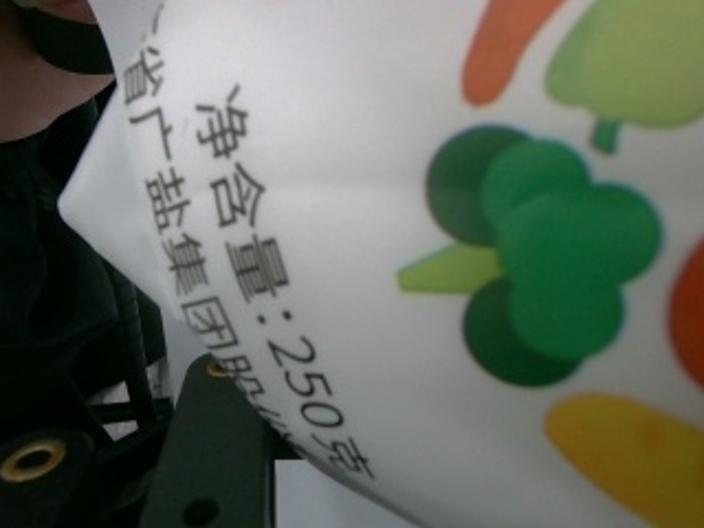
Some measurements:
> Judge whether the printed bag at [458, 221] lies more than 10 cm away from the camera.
no
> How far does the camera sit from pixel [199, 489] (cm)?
6.6 cm
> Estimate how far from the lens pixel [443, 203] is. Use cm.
5.2 cm
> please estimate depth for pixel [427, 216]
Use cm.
5.2 cm
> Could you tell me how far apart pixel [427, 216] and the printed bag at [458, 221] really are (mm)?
3 mm
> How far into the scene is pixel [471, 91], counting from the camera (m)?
0.048 m
